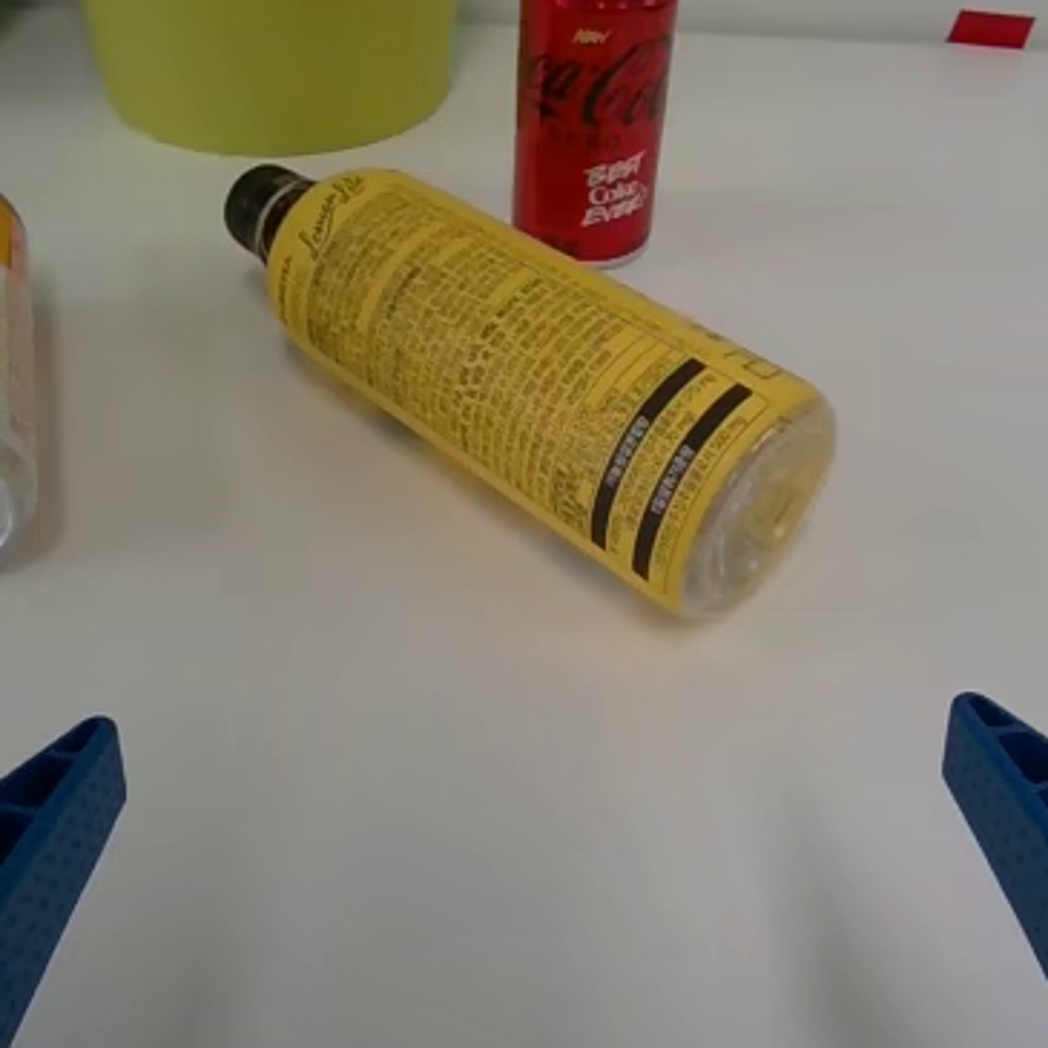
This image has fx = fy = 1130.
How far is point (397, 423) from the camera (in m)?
0.338
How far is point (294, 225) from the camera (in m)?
0.323
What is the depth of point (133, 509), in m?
0.304
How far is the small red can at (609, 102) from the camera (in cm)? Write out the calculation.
Real size ≈ 5.0 cm
Opposite edges: (519, 93), (664, 108)
Size in pixels = √((664 - 519)² + (108 - 93)²) = 146 px
Distance = focal length · real size / size in pixels = 1130 · 5.0 / 146 = 38.7 cm
